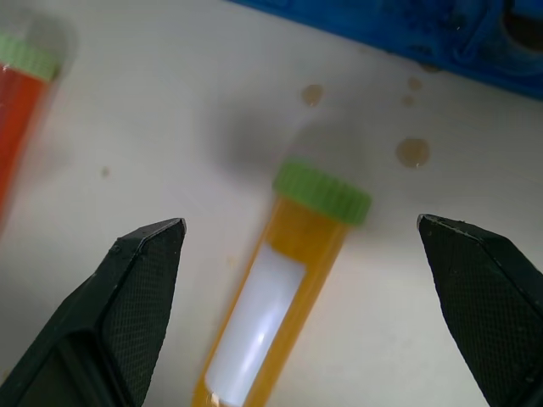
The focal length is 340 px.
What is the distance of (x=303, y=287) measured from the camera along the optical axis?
0.383 ft

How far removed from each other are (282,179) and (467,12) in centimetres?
8.3

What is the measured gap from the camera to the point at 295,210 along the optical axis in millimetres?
115

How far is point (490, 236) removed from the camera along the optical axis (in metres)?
0.07

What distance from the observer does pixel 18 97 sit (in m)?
0.15

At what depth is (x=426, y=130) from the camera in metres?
0.13

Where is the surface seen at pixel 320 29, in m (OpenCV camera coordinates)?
(0.022, -0.070, 0.135)

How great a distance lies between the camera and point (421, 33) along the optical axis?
12.2 centimetres

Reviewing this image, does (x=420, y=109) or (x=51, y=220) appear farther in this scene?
(x=51, y=220)

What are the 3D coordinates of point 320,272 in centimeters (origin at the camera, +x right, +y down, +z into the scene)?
(2.1, 2.8, 13.2)

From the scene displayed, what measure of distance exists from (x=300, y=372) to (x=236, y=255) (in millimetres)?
54

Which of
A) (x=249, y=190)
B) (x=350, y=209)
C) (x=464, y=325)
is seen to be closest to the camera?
(x=464, y=325)

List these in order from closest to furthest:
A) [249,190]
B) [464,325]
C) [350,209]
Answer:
[464,325] < [350,209] < [249,190]

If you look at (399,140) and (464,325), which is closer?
(464,325)

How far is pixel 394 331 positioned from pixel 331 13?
0.408 ft

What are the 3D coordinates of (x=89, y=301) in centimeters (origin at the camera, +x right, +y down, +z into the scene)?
(-3.2, 1.8, 6.0)

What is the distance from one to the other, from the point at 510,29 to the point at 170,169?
0.440 feet

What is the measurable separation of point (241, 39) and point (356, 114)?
0.06 metres

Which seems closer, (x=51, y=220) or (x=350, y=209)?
(x=350, y=209)

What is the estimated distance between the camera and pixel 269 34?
141 mm

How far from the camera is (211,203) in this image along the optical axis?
0.479ft

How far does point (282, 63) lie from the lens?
14.0cm
